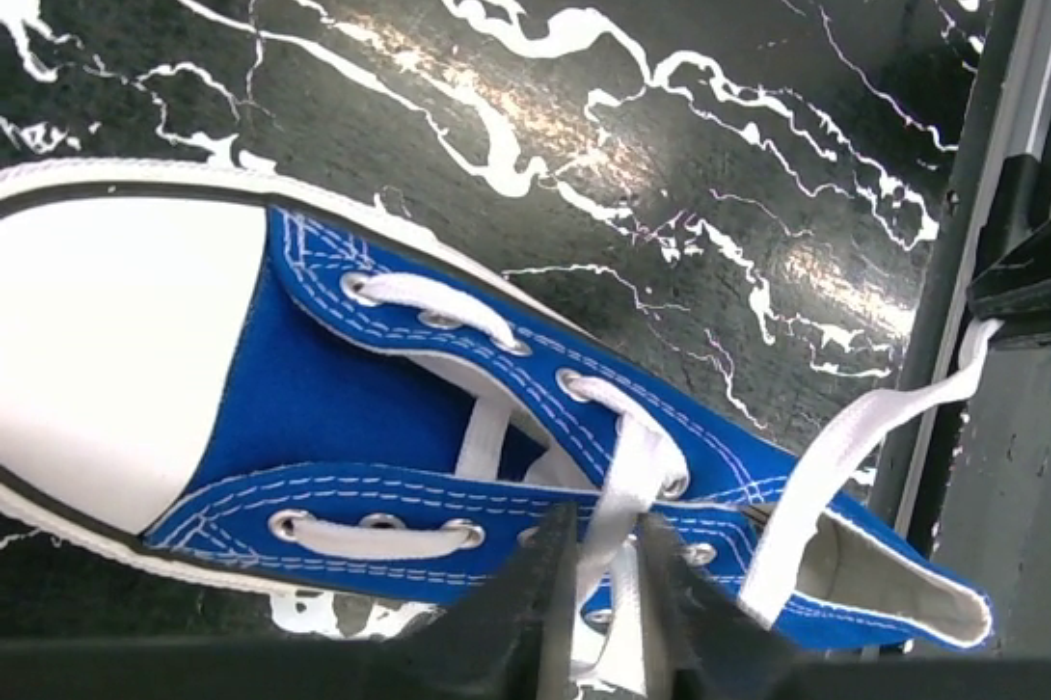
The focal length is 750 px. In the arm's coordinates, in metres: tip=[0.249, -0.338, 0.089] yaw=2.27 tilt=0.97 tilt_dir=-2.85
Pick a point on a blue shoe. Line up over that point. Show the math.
Blue shoe: at (267, 390)
Going straight down, the gripper lands at: (610, 528)
Offset right in the image ≈ -0.060 m
Offset up in the image ≈ 0.027 m
Image right, in the arm's axes = (cos(yaw), sin(yaw)) = (cos(2.27), sin(2.27)) = (-0.644, 0.765)
Image up, in the arm's axes = (-sin(yaw), cos(yaw)) = (-0.765, -0.644)
Move = offset right × image right + offset up × image up = -0.060 × (-0.644, 0.765) + 0.027 × (-0.765, -0.644) = (0.018, -0.063) m
Target = tip + move = (0.249, -0.338) + (0.018, -0.063) = (0.267, -0.401) m
Length of the move = √(0.018² + (-0.063)²) = 0.066 m
Lined up before the move (within 0.02 m)? 0.066 ≥ 0.02, so no
